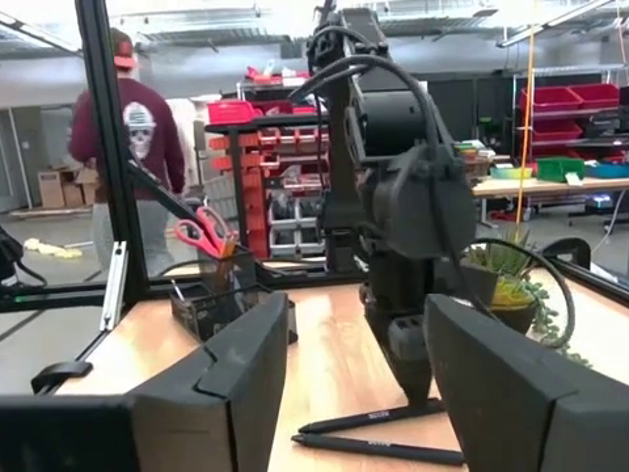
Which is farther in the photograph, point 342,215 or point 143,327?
point 342,215

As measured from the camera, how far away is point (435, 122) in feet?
1.071

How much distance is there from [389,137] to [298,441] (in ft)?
0.870

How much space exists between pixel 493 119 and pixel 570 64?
47.92 inches

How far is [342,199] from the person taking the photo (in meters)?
0.681

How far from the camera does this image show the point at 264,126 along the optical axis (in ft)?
8.295

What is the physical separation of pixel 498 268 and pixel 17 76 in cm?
606.9

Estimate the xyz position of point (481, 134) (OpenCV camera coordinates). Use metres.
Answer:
(1.950, -1.185, 4.935)

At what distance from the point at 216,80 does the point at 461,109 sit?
116.37 inches

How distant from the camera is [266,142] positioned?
100.77 inches

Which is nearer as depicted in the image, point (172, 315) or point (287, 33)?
point (172, 315)

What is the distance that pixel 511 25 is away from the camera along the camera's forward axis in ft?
16.361

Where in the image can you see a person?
[136,131]

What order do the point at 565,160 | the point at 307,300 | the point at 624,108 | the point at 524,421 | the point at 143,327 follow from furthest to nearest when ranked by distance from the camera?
the point at 624,108 > the point at 565,160 > the point at 307,300 > the point at 143,327 > the point at 524,421

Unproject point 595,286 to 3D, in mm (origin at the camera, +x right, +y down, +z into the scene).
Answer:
(430, 77, 643)

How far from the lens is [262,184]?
2.498 meters

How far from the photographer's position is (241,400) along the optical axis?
0.067m

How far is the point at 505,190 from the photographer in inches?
92.21
